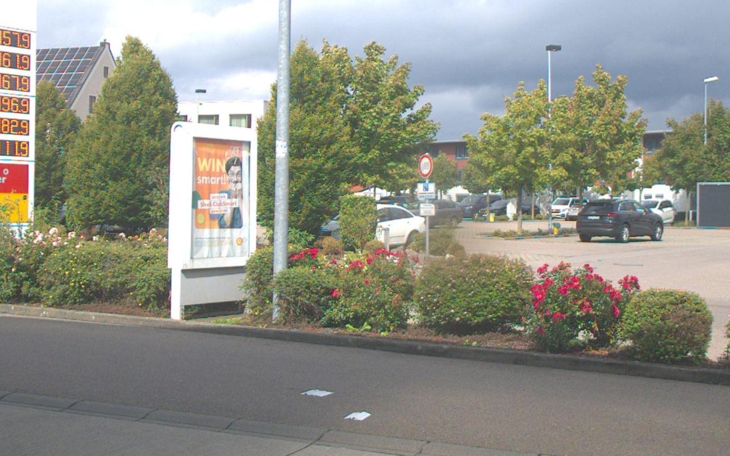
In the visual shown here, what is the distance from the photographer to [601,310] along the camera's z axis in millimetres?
9390

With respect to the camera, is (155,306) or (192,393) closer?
(192,393)

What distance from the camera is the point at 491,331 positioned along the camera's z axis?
1040 cm

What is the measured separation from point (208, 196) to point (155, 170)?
19.4 m

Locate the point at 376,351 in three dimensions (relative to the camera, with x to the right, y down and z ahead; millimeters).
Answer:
(124, 1301, 10143)

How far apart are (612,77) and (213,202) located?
110 ft

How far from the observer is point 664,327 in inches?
348

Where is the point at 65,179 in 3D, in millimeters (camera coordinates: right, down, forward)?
(-12327, -1908, 37408)

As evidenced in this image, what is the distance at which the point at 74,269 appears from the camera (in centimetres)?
1327

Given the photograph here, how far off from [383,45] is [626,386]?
26396 millimetres

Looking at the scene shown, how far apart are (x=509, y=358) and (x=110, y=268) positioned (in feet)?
22.9

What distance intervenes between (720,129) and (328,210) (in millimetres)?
36097

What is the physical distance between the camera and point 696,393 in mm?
7975

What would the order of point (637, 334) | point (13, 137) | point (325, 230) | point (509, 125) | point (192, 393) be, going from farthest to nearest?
1. point (509, 125)
2. point (325, 230)
3. point (13, 137)
4. point (637, 334)
5. point (192, 393)

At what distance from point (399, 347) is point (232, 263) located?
167 inches

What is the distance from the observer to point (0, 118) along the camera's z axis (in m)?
17.3

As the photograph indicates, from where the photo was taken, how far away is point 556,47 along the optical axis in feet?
137

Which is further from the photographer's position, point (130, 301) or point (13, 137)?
point (13, 137)

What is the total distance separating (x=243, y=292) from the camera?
13592mm

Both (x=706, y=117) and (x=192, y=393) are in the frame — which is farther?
(x=706, y=117)

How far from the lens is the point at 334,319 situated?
1193 cm

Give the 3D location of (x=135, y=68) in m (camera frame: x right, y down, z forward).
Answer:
(-8.23, -5.45, 32.56)

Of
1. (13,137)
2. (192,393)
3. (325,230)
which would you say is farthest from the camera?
(325,230)
